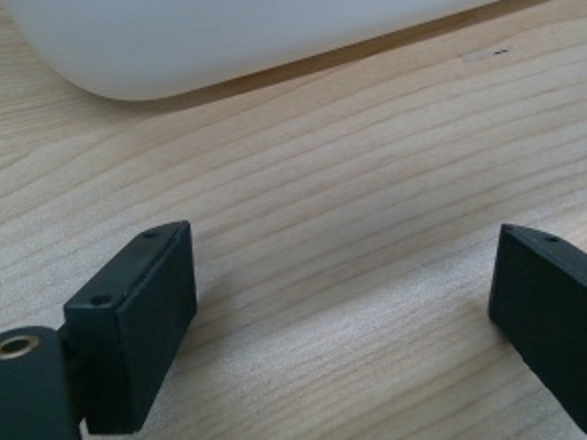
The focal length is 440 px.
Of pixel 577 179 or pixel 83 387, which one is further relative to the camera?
pixel 577 179

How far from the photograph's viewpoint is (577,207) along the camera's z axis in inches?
4.65

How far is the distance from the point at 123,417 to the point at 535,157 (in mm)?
125

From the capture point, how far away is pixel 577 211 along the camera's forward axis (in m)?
0.12

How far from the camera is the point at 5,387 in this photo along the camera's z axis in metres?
0.05

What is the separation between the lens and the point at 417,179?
124mm

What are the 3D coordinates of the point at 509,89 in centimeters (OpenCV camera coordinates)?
(7.1, -4.3, 14.1)

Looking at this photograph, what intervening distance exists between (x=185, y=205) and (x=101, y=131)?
0.04m

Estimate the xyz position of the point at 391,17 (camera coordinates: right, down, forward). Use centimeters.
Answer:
(3.0, -6.2, 13.3)

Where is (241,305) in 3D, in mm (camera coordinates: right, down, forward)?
(-13, 21, 107)

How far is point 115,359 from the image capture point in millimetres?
62

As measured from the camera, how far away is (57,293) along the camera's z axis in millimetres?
110

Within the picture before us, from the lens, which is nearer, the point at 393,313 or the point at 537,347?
the point at 537,347

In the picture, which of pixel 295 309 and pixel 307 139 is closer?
pixel 295 309

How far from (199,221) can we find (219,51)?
48 mm

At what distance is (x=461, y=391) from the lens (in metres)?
0.10

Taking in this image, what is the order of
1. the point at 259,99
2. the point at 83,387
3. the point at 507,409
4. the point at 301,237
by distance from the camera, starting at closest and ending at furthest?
the point at 83,387 → the point at 507,409 → the point at 301,237 → the point at 259,99

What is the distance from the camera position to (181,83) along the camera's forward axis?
0.13 metres

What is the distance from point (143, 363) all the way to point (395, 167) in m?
0.09

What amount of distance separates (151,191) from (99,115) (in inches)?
1.44

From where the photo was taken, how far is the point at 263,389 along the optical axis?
3.84 inches

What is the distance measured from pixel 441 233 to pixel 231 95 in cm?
7.9

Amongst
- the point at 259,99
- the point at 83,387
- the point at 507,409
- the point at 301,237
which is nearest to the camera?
the point at 83,387
